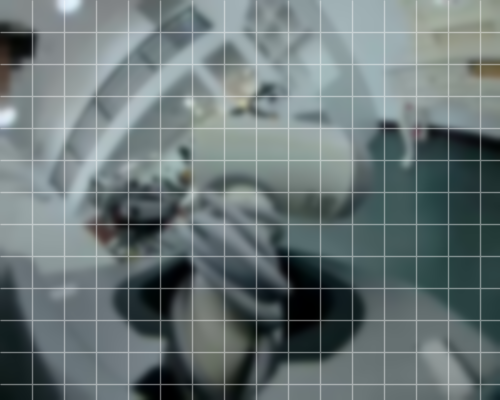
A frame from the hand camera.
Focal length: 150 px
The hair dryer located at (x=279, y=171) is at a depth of 10.9 centimeters.
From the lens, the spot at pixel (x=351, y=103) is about 117.3 centimeters away.
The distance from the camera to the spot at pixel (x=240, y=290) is 8.1 centimeters.
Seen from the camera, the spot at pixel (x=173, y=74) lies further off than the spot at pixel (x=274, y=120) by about 213.8 centimeters.
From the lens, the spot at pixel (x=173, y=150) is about 387.2 centimeters away.
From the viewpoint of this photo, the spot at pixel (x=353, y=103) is 117.7 centimeters away.
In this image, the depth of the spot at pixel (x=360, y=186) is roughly 11.2 centimeters.
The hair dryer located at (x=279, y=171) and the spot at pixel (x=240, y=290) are 8.2 centimeters apart.
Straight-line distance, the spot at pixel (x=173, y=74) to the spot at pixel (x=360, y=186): 373.3 centimeters.
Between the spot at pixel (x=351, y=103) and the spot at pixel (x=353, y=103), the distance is 3.1 centimeters.
